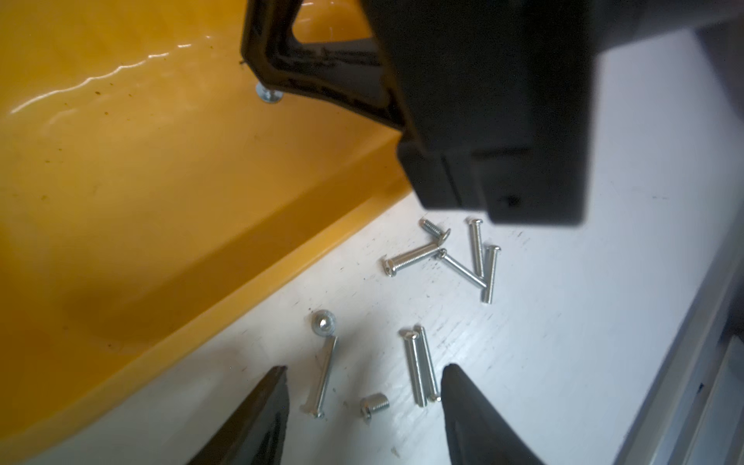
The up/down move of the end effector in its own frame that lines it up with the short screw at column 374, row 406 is 1.5 inches down.
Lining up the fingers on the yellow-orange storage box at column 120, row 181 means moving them 4.8 inches to the left and 2.0 inches up.
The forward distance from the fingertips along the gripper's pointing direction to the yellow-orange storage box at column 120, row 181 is 2.4 inches.
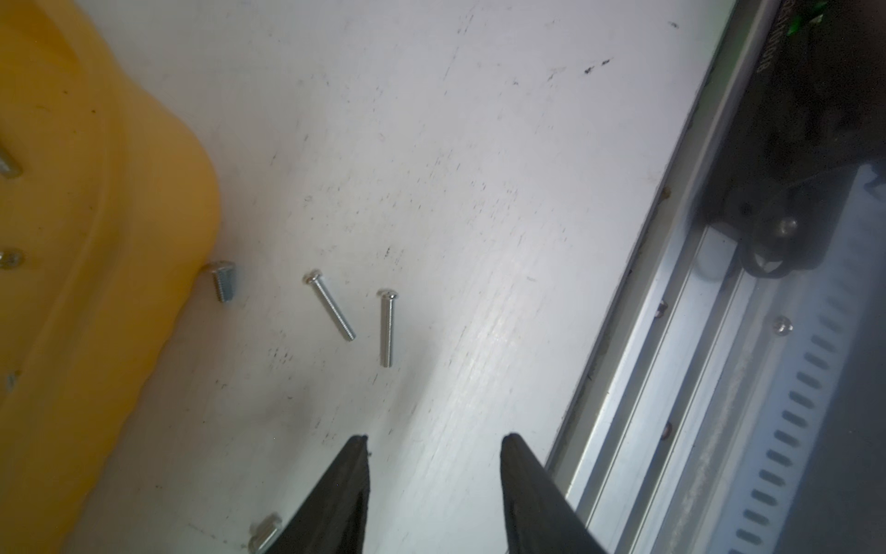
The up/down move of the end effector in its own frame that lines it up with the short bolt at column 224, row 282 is 1.0 inches up.
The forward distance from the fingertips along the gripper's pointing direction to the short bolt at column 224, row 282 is 2.1 inches.
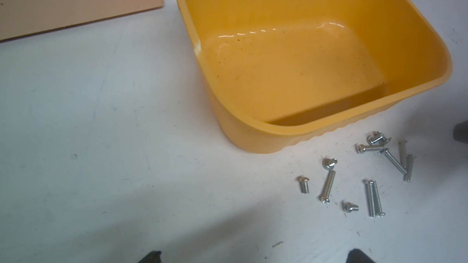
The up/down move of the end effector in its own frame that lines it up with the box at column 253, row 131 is 1.7 inches up.
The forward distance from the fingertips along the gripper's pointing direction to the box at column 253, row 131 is 1.9 inches.
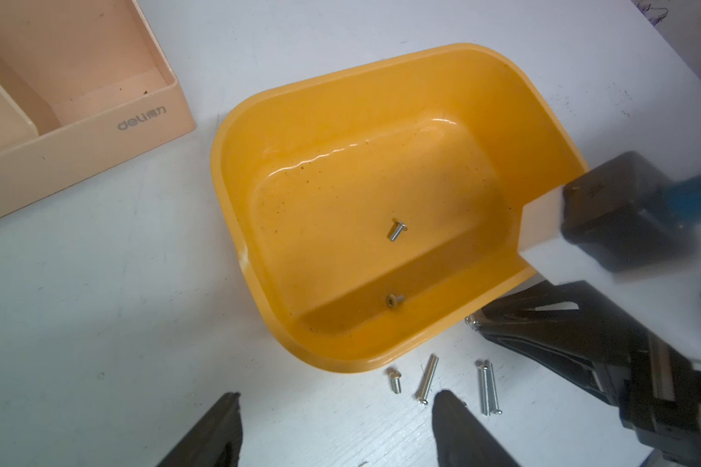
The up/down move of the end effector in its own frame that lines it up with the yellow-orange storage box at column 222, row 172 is 2.0 inches up.
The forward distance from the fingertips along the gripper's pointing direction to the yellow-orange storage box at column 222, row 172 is 3.7 inches.
